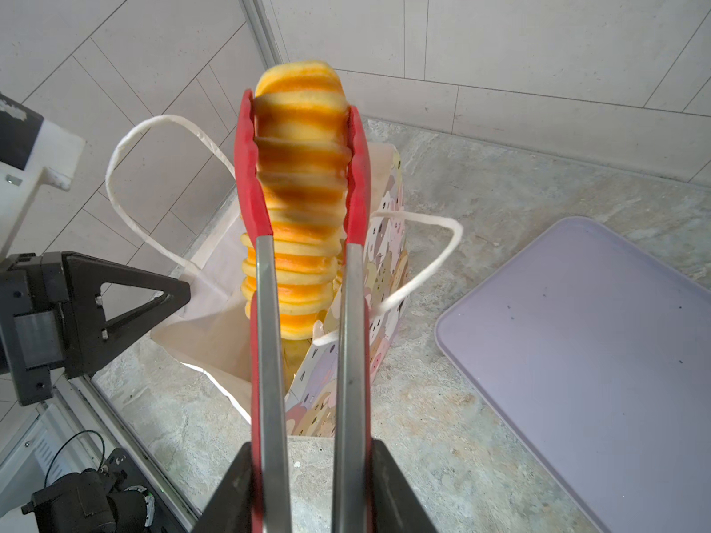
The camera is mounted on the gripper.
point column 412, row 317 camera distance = 45.3 cm
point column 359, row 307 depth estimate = 9.4 cm
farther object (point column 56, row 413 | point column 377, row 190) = point column 56, row 413
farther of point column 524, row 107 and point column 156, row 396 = point column 524, row 107
